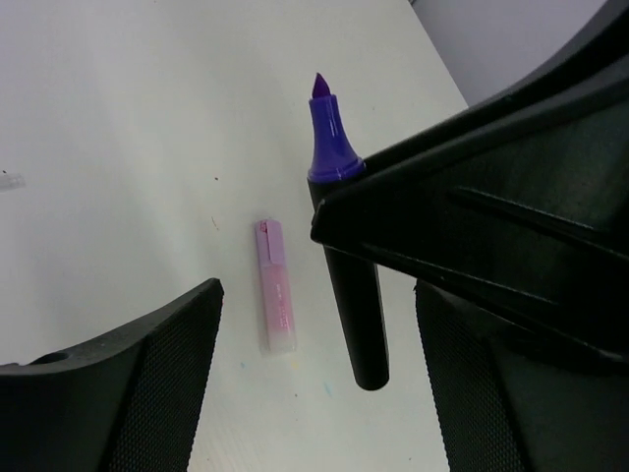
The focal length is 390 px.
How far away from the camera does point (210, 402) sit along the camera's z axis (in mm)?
271

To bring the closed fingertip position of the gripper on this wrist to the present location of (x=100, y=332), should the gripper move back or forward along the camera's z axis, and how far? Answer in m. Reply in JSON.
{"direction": "forward", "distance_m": 0.102}

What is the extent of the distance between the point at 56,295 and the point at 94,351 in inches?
8.07

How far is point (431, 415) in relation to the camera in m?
0.378

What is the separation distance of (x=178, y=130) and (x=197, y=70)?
0.083m

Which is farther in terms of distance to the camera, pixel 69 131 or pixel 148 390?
pixel 69 131

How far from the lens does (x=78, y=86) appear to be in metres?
0.310

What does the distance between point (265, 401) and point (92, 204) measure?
195 millimetres

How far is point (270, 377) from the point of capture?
0.303m

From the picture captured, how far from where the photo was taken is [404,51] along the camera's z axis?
2.192ft

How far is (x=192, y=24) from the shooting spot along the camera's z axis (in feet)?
1.345

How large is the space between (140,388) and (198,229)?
247mm

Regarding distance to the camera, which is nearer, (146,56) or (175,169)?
(175,169)

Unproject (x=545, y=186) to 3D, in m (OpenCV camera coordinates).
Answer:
(0.049, -0.011, 0.084)

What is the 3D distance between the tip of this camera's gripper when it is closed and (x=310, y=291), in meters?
0.209

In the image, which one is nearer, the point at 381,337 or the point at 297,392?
the point at 381,337

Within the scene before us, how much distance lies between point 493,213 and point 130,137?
1.022 feet

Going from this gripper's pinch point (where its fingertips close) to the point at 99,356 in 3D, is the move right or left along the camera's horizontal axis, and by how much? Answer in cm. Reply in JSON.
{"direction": "left", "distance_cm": 4.3}

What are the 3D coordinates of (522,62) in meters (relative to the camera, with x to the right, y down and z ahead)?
(0.374, -0.324, 0.706)

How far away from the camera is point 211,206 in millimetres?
334

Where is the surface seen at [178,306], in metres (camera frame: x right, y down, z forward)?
(-0.042, 0.020, 0.114)

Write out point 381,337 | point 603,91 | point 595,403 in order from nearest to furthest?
1. point 595,403
2. point 603,91
3. point 381,337

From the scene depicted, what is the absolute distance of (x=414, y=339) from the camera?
0.406 m

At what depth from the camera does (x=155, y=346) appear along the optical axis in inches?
3.55

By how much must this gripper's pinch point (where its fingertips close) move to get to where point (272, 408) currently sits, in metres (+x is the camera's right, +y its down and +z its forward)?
(-0.035, 0.112, 0.144)

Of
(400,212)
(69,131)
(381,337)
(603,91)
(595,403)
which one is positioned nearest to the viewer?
(595,403)

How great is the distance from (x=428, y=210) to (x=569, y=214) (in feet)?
0.100
